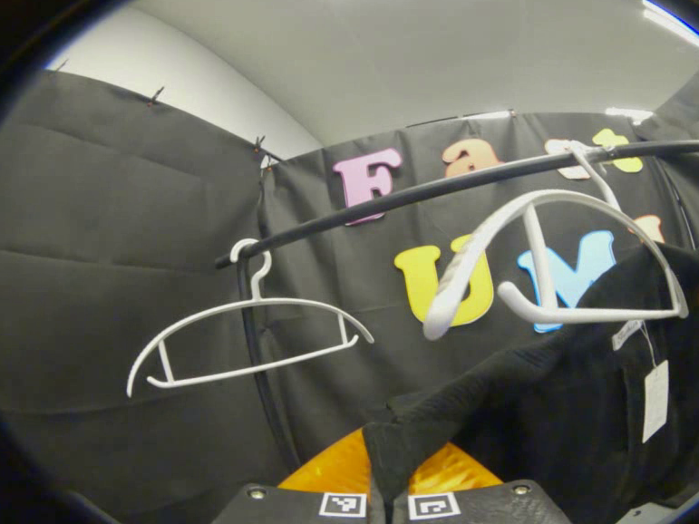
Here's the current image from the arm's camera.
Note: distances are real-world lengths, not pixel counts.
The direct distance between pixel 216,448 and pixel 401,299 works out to 939 mm.
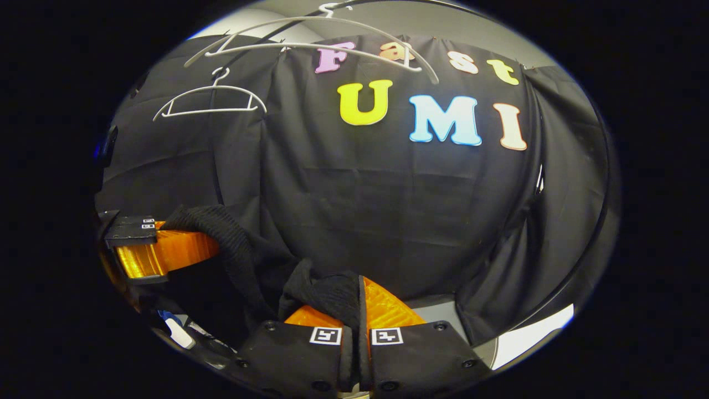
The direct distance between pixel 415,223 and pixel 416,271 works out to 326 mm.
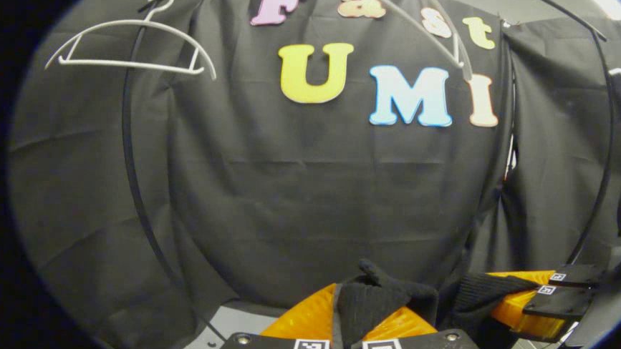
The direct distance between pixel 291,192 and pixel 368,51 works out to 556 mm.
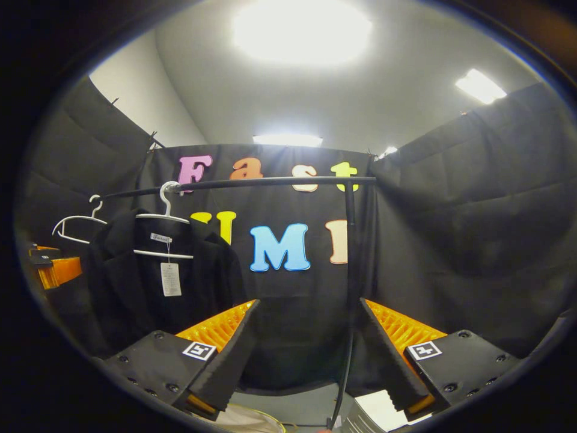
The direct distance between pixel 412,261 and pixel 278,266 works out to 723 mm.
